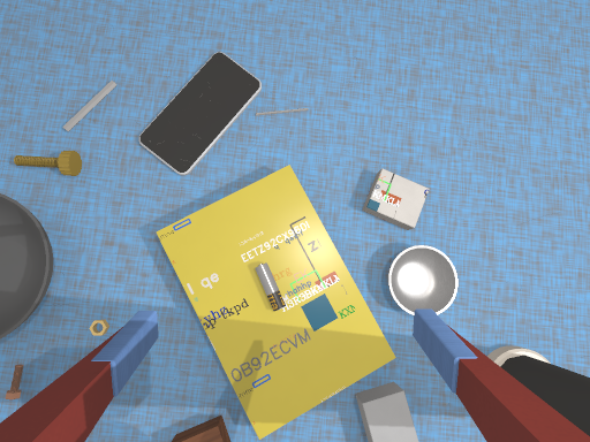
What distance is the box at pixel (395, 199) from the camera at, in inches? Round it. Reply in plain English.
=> The camera is separated from the box at pixel (395, 199) by 17 inches.
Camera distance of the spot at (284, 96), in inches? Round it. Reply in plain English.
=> Relative to the camera, the spot at (284, 96) sits at a depth of 18 inches.
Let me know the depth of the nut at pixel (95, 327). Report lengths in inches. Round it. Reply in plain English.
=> By my estimate, the nut at pixel (95, 327) is 16 inches from the camera.
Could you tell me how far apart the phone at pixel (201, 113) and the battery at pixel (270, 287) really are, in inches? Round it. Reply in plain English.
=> The battery at pixel (270, 287) lies at a distance from the phone at pixel (201, 113) of about 9 inches.
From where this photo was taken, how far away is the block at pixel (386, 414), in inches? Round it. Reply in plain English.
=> From the viewpoint of this photo, the block at pixel (386, 414) is 15 inches away.
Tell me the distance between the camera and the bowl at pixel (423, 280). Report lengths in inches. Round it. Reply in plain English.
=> The distance from the camera to the bowl at pixel (423, 280) is 17 inches.
